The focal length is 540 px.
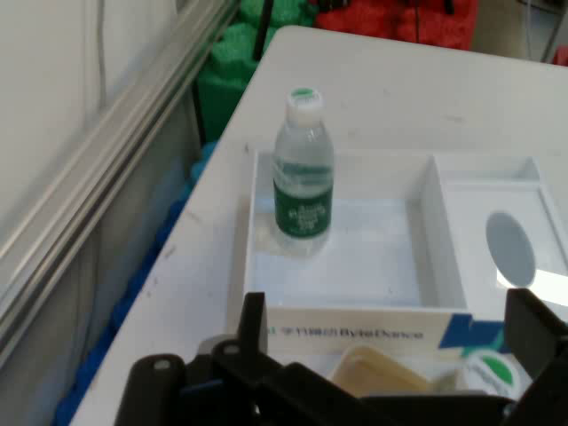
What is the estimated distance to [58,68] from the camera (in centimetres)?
68.3

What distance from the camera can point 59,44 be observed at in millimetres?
675

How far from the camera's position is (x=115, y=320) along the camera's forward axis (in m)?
0.771

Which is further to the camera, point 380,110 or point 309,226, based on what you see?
point 380,110

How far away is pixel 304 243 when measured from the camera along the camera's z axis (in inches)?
22.21

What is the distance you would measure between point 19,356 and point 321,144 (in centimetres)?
52.6

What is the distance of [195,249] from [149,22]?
0.465 meters

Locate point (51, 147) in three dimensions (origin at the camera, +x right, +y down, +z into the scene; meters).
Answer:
(-0.302, -0.084, 0.701)

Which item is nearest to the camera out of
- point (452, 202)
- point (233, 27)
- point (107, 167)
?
point (452, 202)

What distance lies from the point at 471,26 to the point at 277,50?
0.419 meters

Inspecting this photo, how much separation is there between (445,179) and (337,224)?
12.9cm

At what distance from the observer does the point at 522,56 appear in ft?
5.936

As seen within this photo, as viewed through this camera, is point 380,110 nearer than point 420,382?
No

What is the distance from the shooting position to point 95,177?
0.691 meters

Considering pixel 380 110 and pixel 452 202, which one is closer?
pixel 452 202

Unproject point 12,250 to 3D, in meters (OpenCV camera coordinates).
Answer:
(-0.305, 0.043, 0.609)

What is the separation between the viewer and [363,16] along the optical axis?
1.006 meters

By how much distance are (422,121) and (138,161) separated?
40.1cm

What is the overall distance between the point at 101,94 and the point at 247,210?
12.49 inches

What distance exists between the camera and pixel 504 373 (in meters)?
0.300

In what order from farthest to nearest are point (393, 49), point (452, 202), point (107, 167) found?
1. point (393, 49)
2. point (107, 167)
3. point (452, 202)

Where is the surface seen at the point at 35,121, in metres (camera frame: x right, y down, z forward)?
(-0.305, -0.112, 0.662)

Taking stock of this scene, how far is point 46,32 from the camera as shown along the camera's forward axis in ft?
2.128
